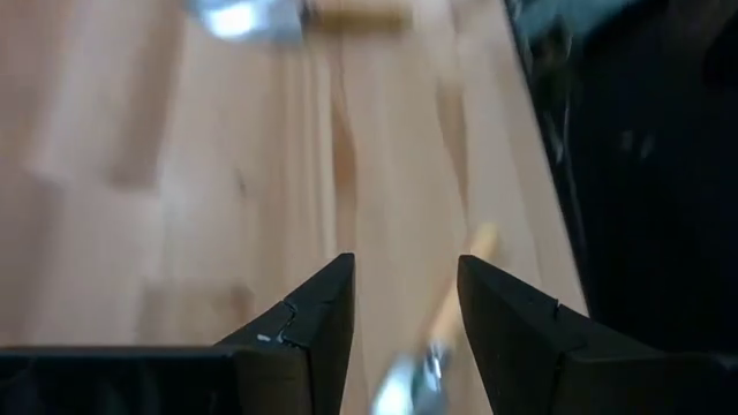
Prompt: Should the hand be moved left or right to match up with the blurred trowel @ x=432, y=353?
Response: right

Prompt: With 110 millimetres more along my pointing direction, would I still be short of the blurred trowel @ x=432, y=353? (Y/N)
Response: N

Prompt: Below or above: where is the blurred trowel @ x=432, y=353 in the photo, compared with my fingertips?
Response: below

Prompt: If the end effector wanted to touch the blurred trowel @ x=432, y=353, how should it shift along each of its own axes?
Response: right by 24 millimetres / down by 92 millimetres / forward by 73 millimetres

